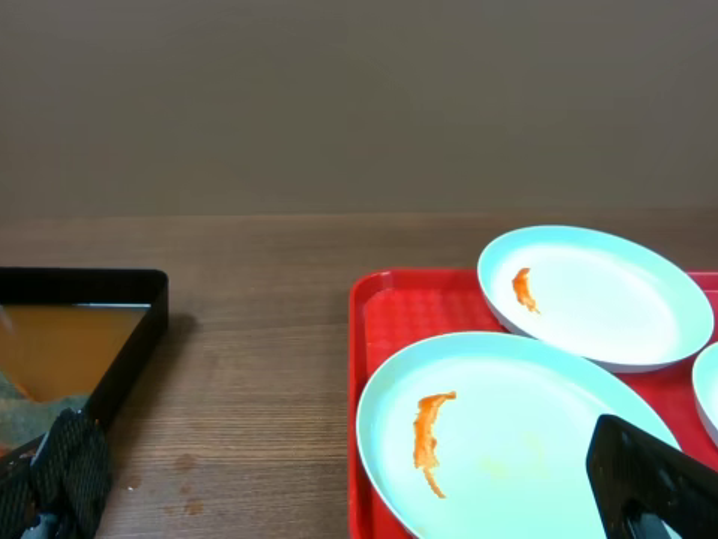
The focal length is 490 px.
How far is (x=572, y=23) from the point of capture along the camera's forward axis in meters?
0.513

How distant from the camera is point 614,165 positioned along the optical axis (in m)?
0.599

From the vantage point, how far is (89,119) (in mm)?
543

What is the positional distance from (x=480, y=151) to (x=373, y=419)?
1.280 ft

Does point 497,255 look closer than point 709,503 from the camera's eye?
No

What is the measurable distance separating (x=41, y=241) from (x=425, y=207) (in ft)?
1.485

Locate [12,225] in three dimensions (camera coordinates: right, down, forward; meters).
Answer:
(-0.420, -0.054, 0.575)

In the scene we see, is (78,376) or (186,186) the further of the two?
(186,186)

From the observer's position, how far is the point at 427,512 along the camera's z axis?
0.258 meters

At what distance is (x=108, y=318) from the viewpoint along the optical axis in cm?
40.5

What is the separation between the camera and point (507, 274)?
1.461 feet

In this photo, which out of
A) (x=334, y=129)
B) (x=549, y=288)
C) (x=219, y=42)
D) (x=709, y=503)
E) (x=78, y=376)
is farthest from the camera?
(x=334, y=129)

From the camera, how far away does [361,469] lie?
0.912 feet

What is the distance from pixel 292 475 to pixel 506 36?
0.479m

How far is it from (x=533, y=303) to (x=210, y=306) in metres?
0.283

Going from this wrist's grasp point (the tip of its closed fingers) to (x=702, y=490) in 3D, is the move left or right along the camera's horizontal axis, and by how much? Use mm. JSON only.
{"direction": "right", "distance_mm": 50}

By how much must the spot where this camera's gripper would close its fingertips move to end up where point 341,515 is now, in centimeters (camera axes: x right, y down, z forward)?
(-0.6, 10.0, 16.7)

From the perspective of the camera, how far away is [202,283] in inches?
18.29

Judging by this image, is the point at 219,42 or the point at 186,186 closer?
the point at 219,42

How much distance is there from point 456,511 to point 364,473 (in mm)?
54

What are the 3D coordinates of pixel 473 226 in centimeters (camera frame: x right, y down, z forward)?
(13.6, -5.1, 58.1)

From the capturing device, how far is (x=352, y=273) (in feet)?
1.591

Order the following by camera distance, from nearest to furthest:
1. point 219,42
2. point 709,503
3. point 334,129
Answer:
point 709,503 < point 219,42 < point 334,129

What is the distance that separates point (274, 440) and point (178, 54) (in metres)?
0.421

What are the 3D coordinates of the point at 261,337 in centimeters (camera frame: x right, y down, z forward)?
(-8.0, 5.6, 39.5)

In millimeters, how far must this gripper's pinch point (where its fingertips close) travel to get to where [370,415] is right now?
215

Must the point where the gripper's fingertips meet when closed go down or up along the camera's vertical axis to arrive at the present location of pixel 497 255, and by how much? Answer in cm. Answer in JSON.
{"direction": "up", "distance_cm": 4.7}
